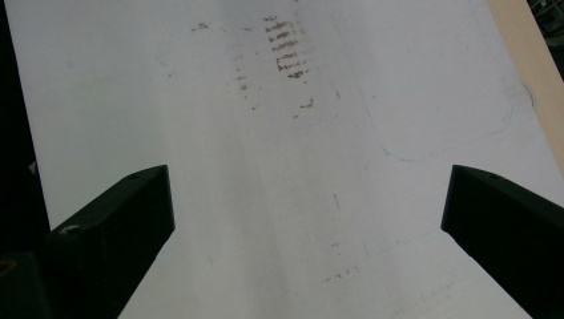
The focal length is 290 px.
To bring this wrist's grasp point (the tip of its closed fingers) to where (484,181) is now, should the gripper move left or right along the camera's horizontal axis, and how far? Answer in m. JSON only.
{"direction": "right", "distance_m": 0.050}

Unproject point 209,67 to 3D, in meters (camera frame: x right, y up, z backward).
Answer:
(-0.068, 0.089, -0.274)

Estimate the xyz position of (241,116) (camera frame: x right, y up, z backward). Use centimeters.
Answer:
(-3.7, 4.1, -27.1)

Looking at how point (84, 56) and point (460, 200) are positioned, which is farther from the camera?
point (84, 56)

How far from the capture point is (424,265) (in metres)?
0.276

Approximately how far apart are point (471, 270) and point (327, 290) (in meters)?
0.149

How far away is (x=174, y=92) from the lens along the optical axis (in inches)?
10.41

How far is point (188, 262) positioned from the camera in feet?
0.795

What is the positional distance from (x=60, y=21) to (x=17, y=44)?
39mm

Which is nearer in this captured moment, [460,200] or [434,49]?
[460,200]

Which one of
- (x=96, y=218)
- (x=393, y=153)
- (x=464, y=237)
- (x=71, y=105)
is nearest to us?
(x=96, y=218)

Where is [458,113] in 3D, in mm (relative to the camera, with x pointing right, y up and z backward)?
(193, 51, -311)

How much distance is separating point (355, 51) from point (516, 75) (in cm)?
19.8

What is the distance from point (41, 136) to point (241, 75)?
0.178m

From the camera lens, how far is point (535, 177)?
313 mm

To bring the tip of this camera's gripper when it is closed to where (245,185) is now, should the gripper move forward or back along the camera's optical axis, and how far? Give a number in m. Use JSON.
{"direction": "forward", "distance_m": 0.149}

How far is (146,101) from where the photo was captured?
259 mm

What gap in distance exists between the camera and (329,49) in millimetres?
298

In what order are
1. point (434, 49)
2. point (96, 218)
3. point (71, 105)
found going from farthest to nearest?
point (434, 49)
point (71, 105)
point (96, 218)

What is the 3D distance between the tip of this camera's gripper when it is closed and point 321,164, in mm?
166

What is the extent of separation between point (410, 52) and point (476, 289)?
0.826 ft

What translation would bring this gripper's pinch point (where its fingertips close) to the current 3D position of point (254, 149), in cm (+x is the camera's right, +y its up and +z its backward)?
(-3.3, 1.8, -15.5)

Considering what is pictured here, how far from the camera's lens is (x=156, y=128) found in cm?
25.6

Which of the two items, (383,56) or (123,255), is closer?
(123,255)

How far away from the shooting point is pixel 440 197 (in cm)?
29.1

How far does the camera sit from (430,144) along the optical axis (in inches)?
11.77

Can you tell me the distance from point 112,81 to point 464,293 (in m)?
0.386
